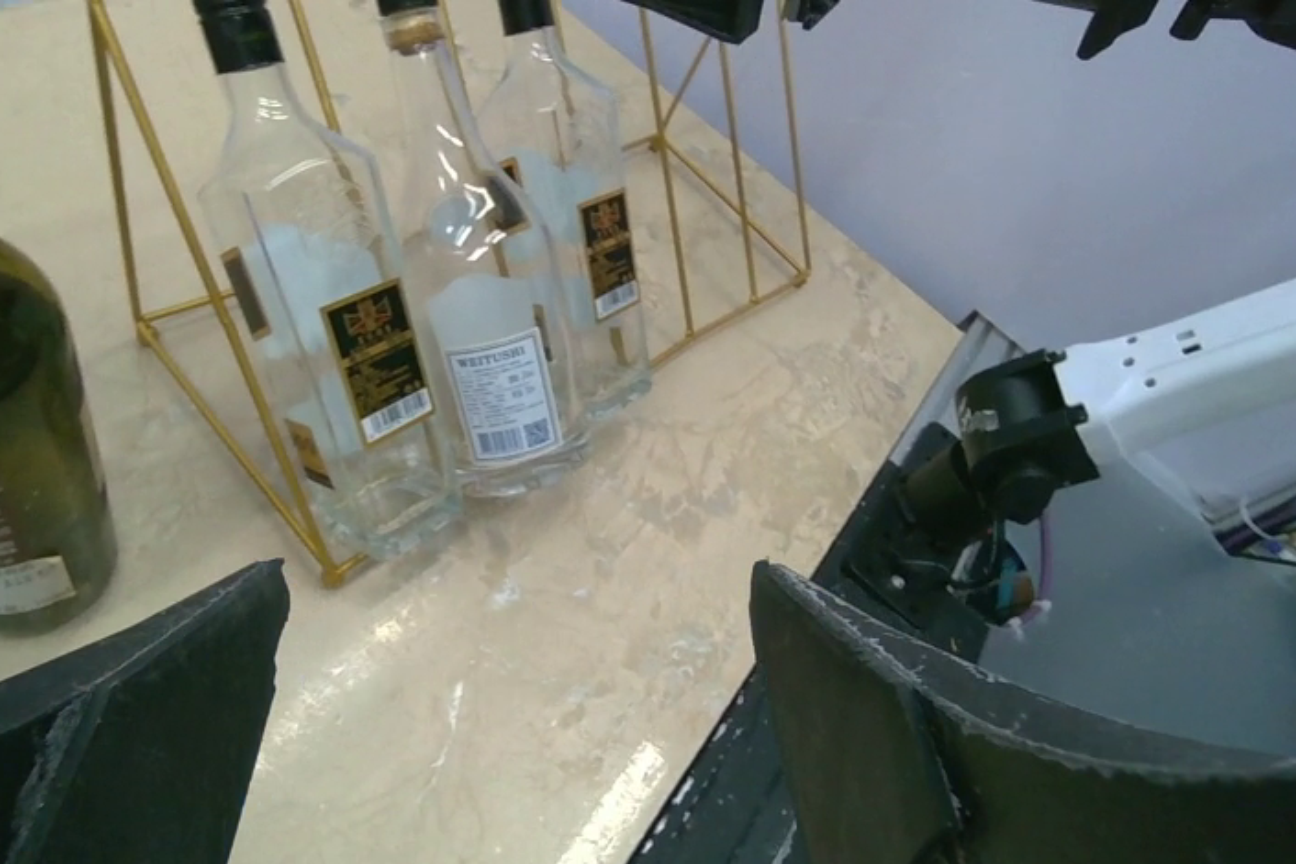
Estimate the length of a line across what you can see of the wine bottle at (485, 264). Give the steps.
Physical span ≈ 22.3 cm
Endpoints: (453, 52), (521, 491)
Apparent span = √((521 - 453)² + (491 - 52)²) = 444 px
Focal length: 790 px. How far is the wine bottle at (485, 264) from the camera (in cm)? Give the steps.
Depth = focal length · physical span / apparent span = 790 · 22.3 / 444 = 39.7 cm
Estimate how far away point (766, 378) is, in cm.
63.5
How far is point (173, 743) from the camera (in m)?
0.10
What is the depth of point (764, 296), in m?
0.69
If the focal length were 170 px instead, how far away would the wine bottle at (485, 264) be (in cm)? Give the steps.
Depth = focal length · physical span / apparent span = 170 · 22.3 / 444 = 8.5 cm
